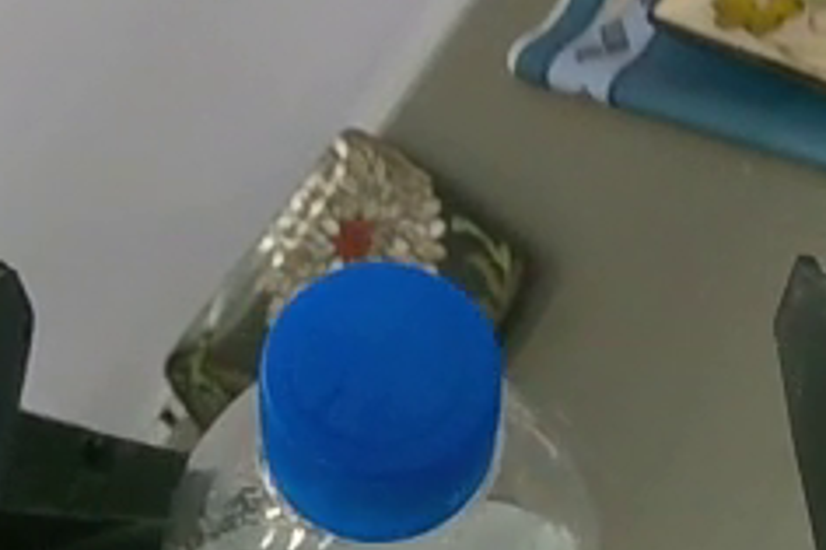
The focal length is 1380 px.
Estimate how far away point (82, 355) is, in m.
0.861
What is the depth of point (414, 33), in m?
0.907
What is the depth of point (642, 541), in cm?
61.6
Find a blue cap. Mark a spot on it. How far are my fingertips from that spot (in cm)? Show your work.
Where the fingertips would meet: pixel (402, 292), depth ≈ 14.9 cm
Blue cap: pixel (379, 366), depth ≈ 17.3 cm
Ahead = object depth - fingertip depth = 17.3 - 14.9 = 2.4 cm
Right of the fingertips ≈ -0.4 cm
Down from the fingertips ≈ 1.2 cm
Distance = √(ahead² + right² + down²) = √(2.4² + (-0.4)² + 1.2²) = 2.7 cm
